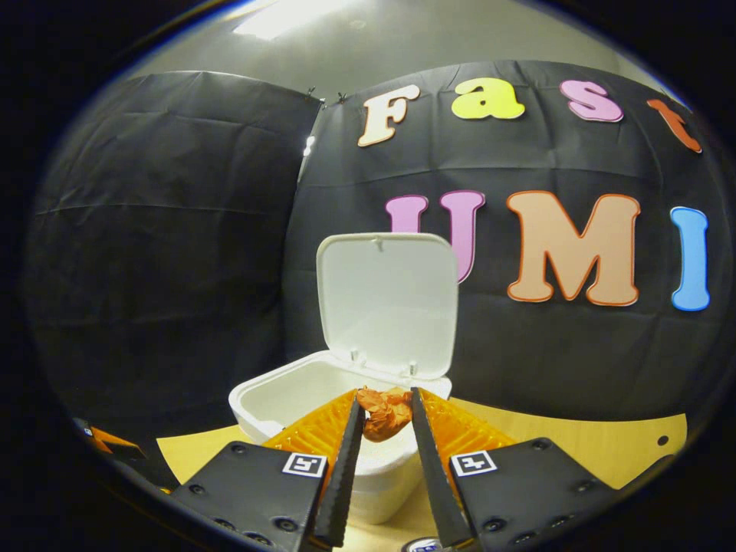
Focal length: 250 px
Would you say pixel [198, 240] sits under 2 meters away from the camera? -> Yes
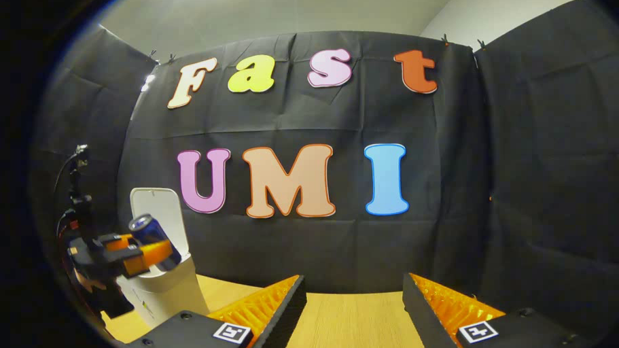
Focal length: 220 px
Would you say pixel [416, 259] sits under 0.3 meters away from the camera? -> No
